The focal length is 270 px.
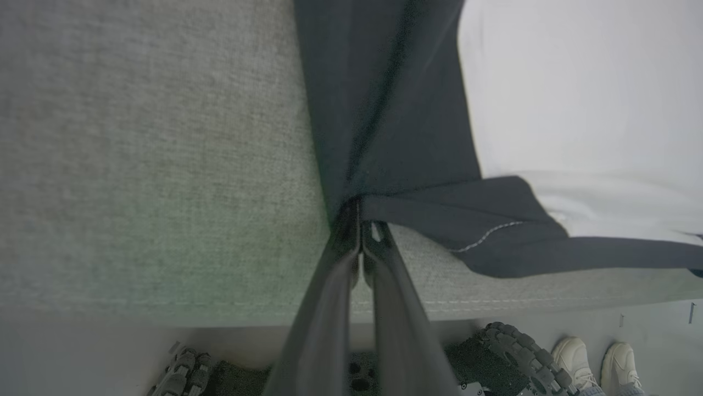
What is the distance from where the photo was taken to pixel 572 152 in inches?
5.11

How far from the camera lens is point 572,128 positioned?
128mm
